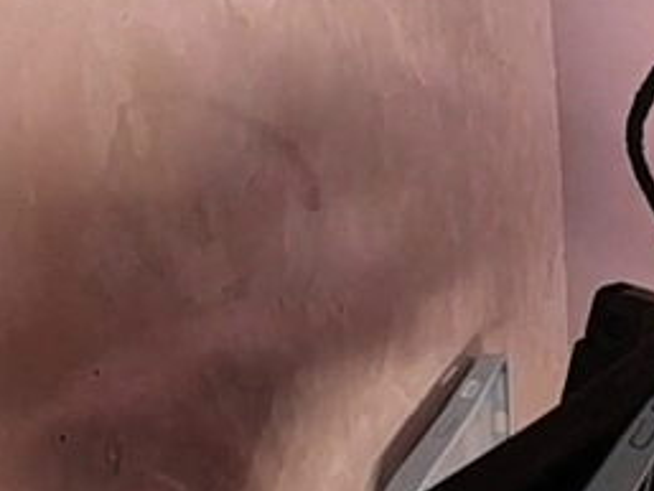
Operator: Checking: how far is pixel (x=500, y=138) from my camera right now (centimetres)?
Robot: 46.1
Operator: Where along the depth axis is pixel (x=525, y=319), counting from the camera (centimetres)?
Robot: 50.3
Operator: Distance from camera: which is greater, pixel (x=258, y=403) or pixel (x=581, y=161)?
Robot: pixel (x=581, y=161)
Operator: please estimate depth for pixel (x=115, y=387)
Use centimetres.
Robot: 15.9
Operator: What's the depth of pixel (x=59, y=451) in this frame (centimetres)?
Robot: 14.3
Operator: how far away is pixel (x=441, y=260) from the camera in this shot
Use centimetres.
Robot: 35.1
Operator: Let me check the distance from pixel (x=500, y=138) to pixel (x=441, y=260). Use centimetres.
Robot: 13.4
